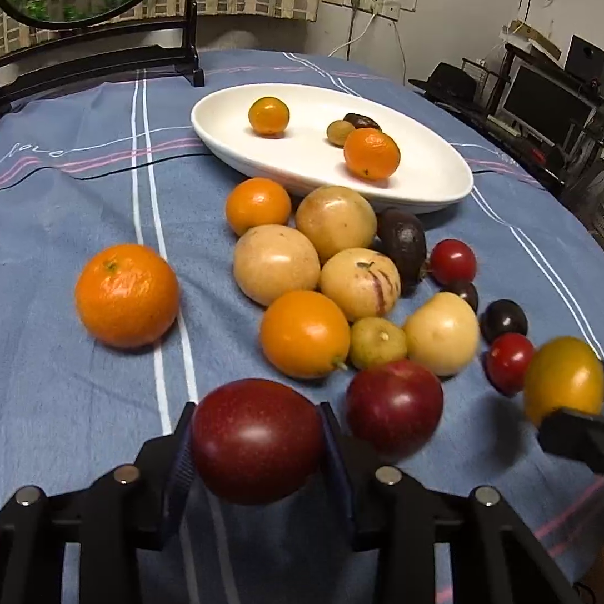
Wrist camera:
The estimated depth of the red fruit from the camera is 4 in.
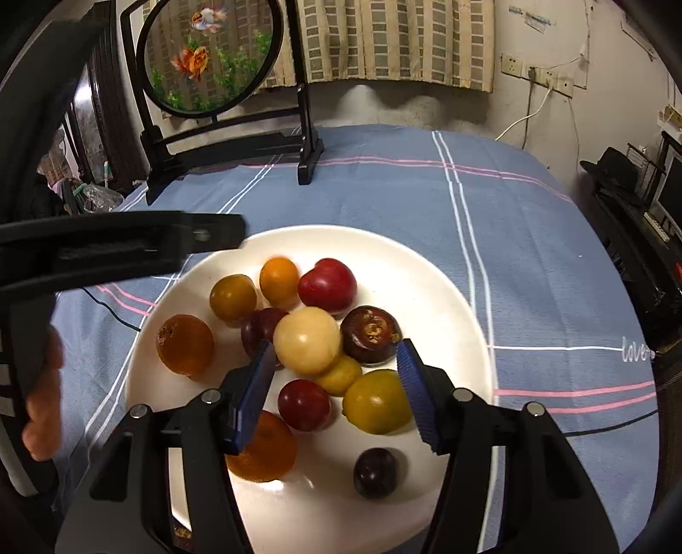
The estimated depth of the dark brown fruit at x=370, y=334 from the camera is 6 in.
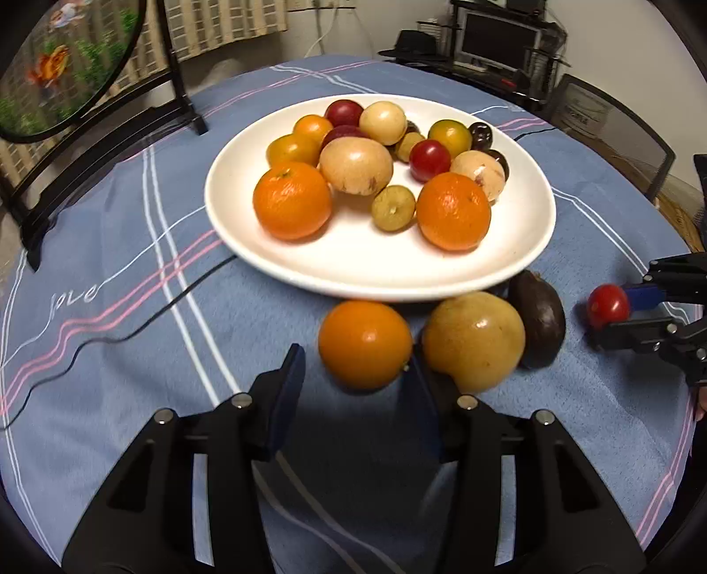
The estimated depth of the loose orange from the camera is 4 in.
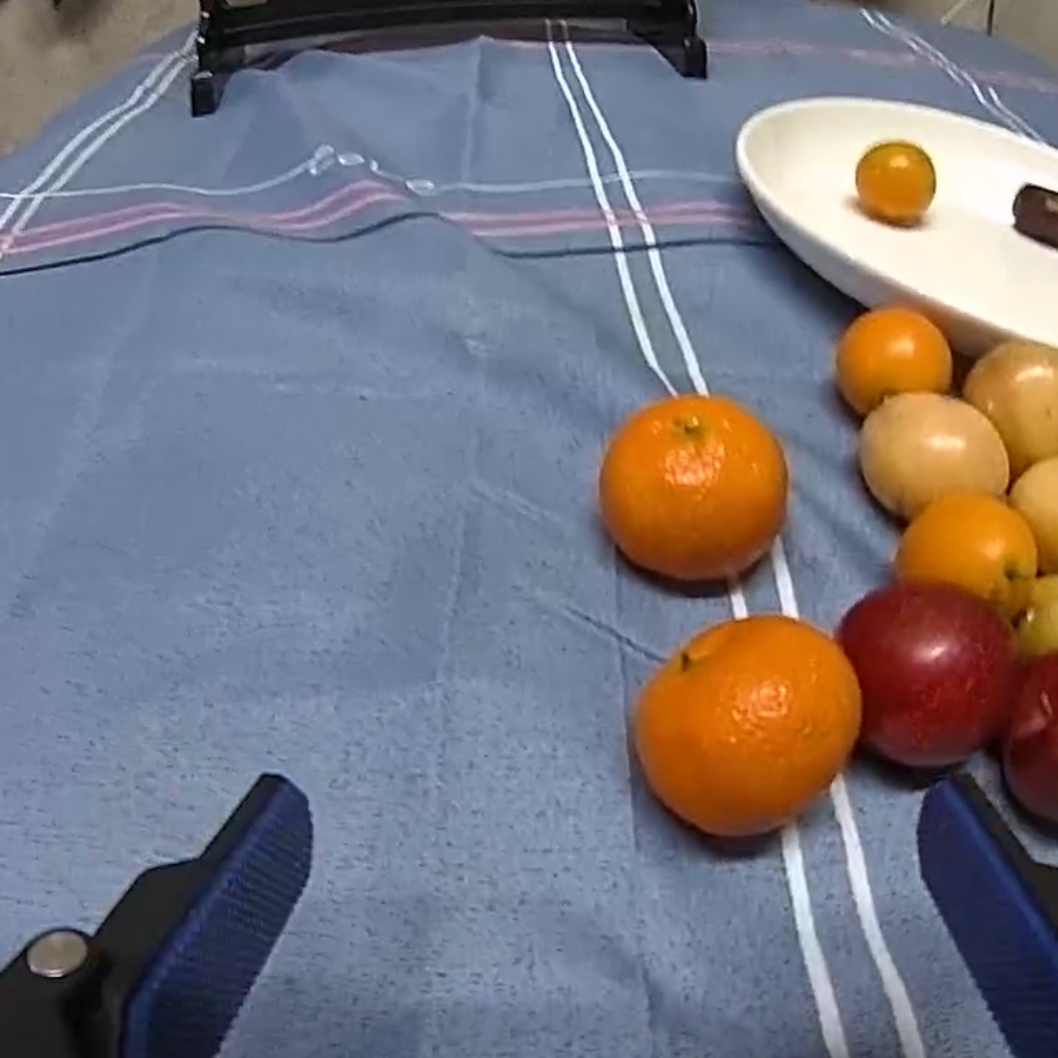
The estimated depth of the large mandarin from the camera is 6 in.
